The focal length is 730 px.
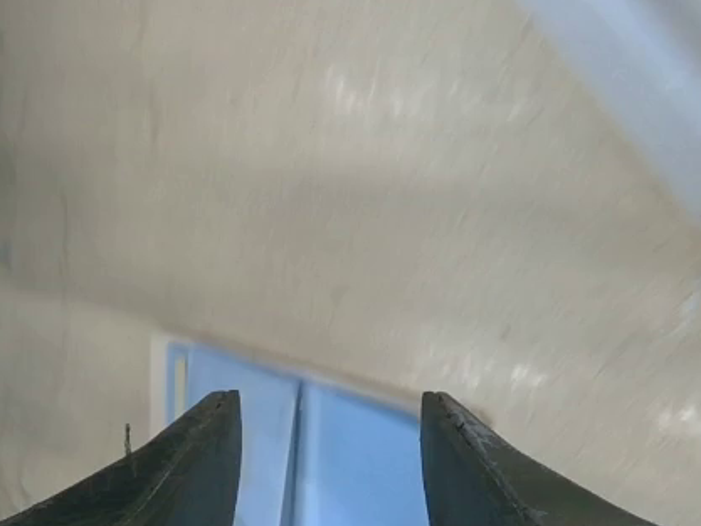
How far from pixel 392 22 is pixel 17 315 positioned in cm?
26.2

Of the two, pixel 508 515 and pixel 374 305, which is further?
pixel 374 305

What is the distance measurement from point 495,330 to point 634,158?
7.1 centimetres

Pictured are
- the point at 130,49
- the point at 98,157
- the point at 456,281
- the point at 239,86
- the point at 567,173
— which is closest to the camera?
the point at 567,173

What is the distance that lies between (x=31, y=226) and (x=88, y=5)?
115mm

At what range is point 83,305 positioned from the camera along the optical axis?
358mm

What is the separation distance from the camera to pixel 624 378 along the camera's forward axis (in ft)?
0.75

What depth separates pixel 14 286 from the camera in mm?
385

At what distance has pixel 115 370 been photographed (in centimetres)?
35.4

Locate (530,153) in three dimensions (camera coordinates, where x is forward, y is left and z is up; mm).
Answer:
(234, -57, 34)

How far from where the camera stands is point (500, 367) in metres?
0.25

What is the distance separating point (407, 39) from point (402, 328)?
101 millimetres

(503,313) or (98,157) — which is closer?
(503,313)

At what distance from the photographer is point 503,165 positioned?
0.783 feet

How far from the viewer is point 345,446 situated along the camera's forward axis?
28.4cm

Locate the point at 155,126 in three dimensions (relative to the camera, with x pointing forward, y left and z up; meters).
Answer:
(0.314, 0.084, 0.058)

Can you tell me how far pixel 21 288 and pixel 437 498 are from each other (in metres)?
0.33

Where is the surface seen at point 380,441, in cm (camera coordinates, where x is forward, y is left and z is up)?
(27.6, -1.1, -6.8)

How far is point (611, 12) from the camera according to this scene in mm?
183

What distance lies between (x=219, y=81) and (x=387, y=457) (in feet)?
0.53

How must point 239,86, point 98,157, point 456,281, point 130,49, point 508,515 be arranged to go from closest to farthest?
point 508,515 → point 456,281 → point 239,86 → point 130,49 → point 98,157

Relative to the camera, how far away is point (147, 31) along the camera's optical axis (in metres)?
0.31
